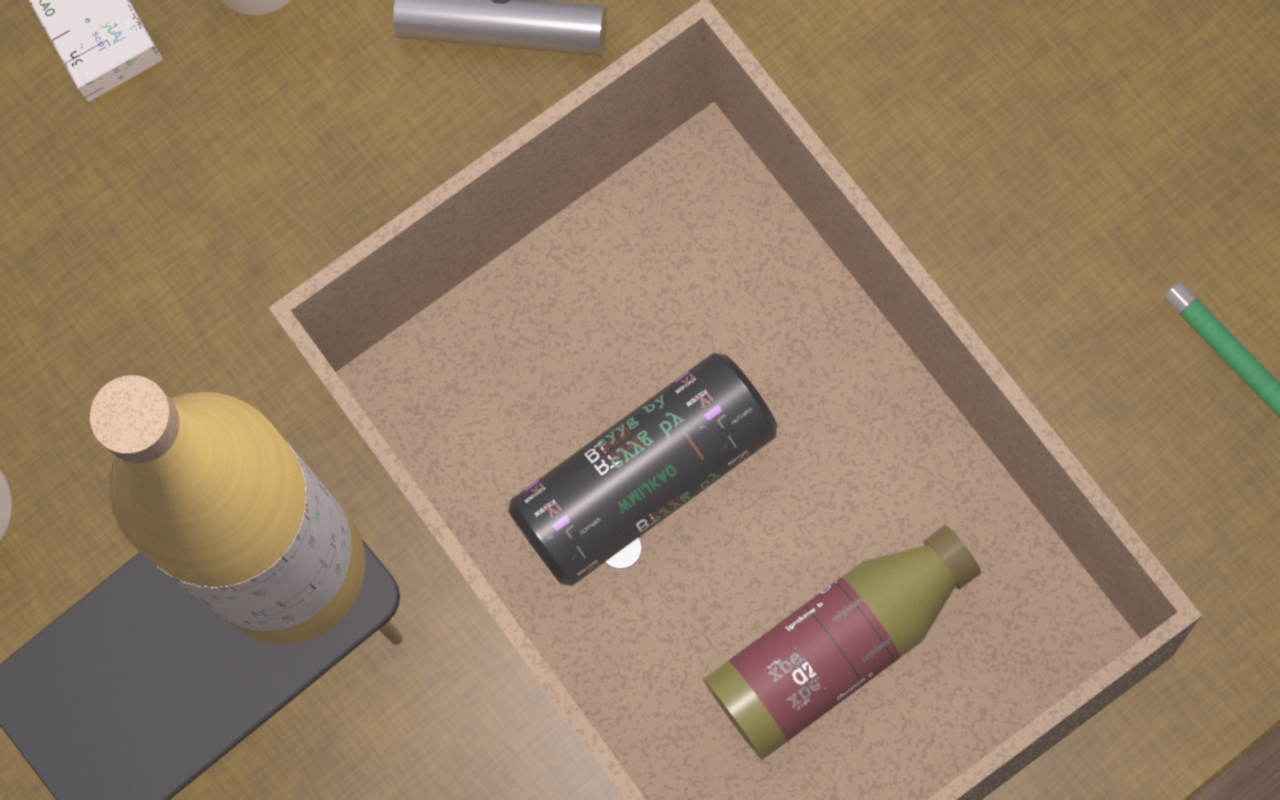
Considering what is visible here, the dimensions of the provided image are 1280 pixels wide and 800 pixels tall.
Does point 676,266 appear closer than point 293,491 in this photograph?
No

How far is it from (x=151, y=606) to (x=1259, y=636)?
0.54 metres

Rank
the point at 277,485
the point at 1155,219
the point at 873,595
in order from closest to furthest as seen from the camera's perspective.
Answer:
the point at 277,485, the point at 873,595, the point at 1155,219

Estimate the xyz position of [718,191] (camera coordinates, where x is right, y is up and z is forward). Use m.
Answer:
(0.041, 0.109, 1.455)

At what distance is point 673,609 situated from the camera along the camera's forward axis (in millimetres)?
1402

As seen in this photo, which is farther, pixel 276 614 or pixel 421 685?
pixel 421 685

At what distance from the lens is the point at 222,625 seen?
1.33m

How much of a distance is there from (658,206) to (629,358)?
8.3 centimetres

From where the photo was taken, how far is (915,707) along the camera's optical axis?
138.1 cm

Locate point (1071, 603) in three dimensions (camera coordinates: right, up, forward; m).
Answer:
(0.215, -0.101, 1.388)

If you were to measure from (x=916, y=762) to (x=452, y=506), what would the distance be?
268mm

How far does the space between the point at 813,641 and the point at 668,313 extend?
0.656 ft

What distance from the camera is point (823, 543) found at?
1.41 m

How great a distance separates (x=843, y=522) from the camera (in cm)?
140.7

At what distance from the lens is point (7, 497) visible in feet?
4.72

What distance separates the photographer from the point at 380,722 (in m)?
1.40

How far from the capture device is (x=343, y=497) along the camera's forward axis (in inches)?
56.39

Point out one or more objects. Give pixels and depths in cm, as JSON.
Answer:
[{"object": "can", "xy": [643, 468], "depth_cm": 136.8}]
